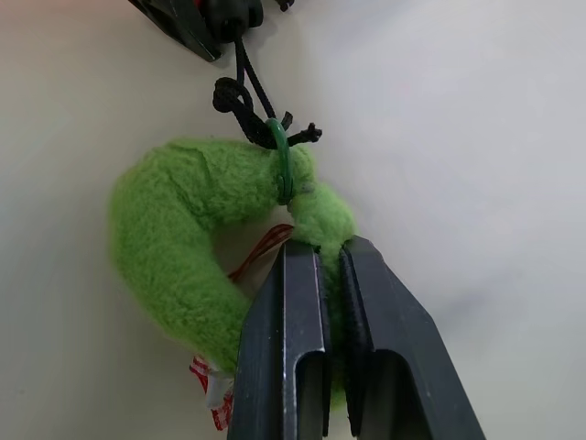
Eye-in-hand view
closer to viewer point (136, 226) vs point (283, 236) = point (136, 226)
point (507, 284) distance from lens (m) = 0.107
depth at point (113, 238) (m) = 0.087
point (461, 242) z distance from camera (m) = 0.110
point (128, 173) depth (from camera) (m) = 0.093
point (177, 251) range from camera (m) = 0.084
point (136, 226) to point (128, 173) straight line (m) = 0.017
